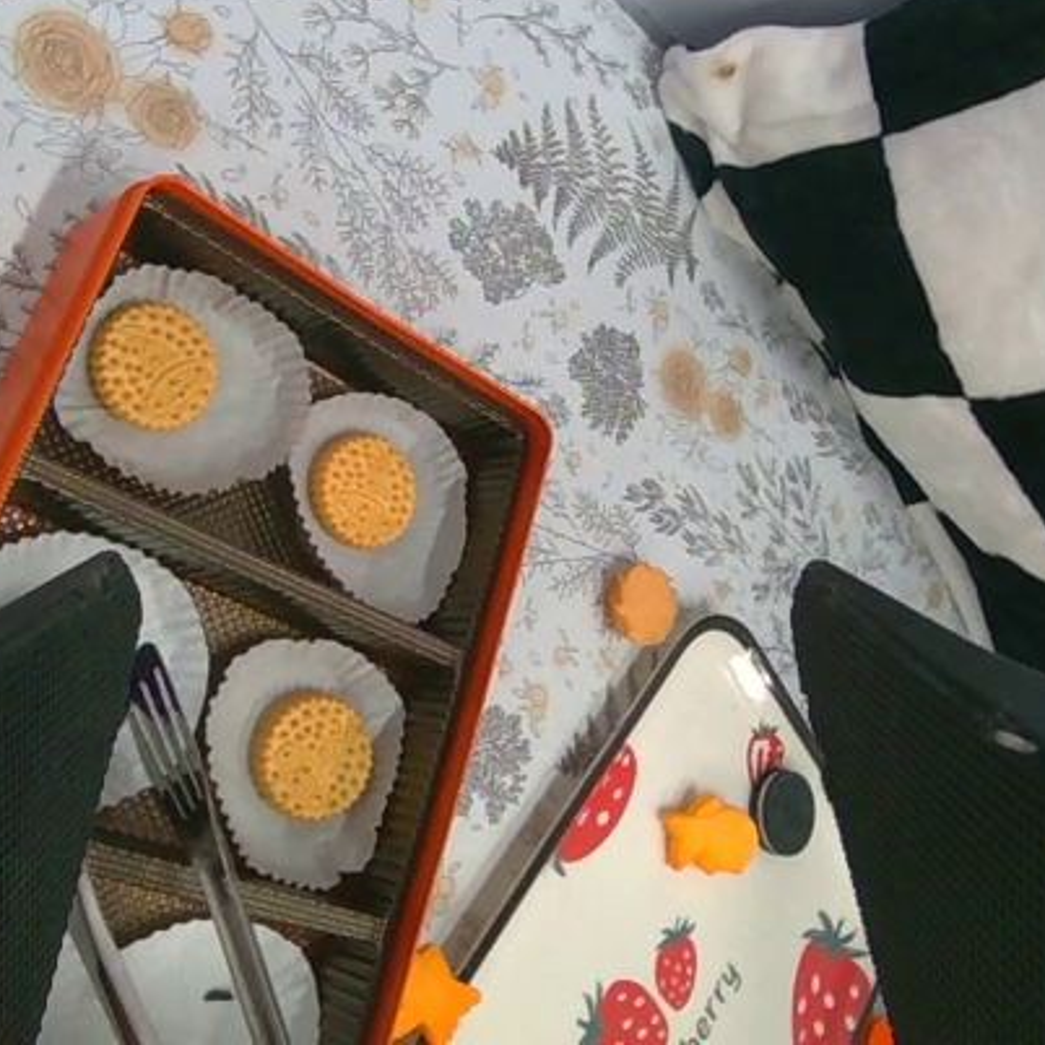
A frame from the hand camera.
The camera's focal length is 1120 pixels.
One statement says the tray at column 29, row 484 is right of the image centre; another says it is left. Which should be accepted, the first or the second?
the second
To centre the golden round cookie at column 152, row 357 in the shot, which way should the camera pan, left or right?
left
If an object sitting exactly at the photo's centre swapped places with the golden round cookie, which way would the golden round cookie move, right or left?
right
